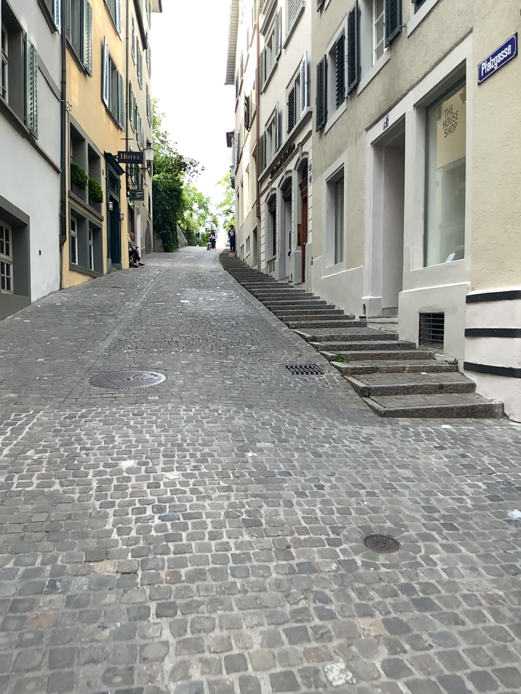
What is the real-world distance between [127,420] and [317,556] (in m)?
2.15

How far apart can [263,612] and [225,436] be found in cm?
201

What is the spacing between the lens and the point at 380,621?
2.21 metres

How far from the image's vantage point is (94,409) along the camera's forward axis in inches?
179

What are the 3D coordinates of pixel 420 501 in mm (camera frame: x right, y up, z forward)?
(931, -937, 3328)

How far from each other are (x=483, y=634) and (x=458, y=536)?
80 centimetres

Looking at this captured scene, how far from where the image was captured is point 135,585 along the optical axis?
93.1 inches

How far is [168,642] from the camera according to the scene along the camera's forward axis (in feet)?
6.68

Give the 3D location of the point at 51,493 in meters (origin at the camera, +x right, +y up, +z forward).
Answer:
(-1.14, -0.85, 3.17)

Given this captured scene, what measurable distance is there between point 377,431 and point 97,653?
120 inches

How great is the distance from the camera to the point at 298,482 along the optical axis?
3.47 metres

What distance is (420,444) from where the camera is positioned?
4348 millimetres

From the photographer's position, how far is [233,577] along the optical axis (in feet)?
8.06

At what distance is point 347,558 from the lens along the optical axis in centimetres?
266

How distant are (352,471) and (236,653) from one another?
6.08 feet

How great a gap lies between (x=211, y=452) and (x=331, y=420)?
4.22 feet

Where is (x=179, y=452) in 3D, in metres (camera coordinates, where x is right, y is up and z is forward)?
(-0.53, -0.75, 3.82)

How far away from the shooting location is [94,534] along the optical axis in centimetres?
276
